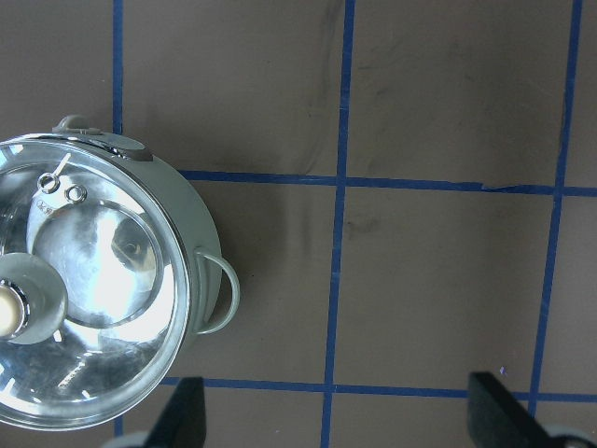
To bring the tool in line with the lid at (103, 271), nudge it left.
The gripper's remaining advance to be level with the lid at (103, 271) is 26cm.
